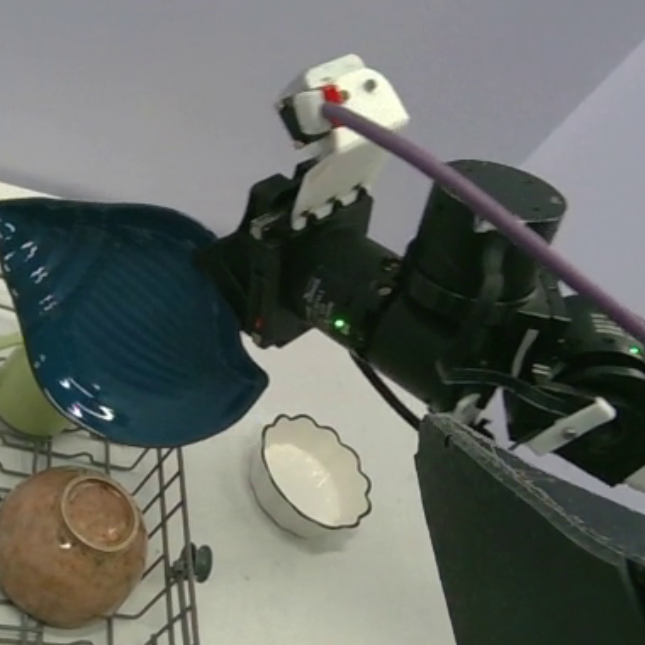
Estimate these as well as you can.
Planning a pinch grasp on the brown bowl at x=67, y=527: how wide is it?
About 120 millimeters.

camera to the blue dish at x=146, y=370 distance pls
About 498 millimeters.

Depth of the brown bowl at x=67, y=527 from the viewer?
About 543 millimeters.

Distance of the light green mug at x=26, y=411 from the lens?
About 641 millimeters.

